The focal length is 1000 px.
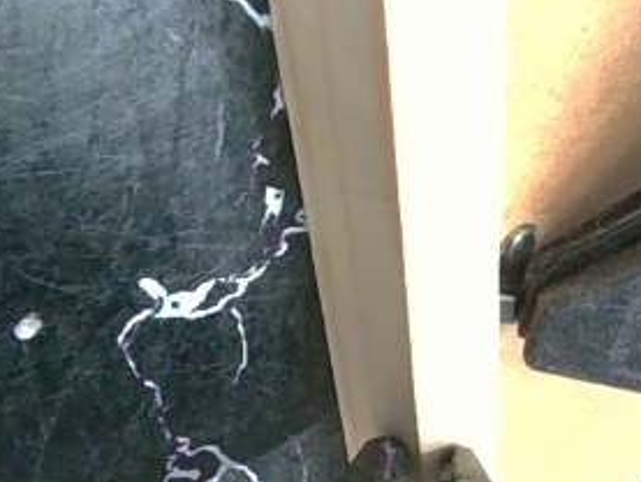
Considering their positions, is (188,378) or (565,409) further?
(565,409)

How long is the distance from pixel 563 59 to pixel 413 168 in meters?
0.04

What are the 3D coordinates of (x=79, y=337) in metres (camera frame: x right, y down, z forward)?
(-0.027, 0.011, 0.116)

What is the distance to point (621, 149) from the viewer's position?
14.9 cm

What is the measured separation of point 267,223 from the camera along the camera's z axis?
0.409 feet

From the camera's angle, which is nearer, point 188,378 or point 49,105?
point 49,105

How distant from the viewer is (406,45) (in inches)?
3.88

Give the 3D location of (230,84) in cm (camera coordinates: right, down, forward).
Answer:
(-0.9, -1.6, 11.0)

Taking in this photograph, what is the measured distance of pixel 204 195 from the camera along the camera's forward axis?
116 mm

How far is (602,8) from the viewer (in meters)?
0.13

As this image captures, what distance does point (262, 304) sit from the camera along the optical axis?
132 mm

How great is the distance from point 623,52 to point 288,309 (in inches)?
2.28

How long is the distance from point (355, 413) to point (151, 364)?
34 mm

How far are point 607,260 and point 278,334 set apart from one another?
46mm

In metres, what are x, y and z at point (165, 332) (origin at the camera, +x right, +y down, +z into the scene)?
(-0.018, 0.011, 0.123)

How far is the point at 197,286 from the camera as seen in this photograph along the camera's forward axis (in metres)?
0.12

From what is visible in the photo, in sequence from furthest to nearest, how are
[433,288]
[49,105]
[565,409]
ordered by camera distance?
[565,409], [433,288], [49,105]

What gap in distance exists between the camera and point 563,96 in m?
0.14

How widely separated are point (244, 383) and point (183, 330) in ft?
0.05

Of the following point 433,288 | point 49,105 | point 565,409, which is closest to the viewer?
point 49,105

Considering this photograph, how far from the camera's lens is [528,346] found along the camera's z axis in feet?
0.46
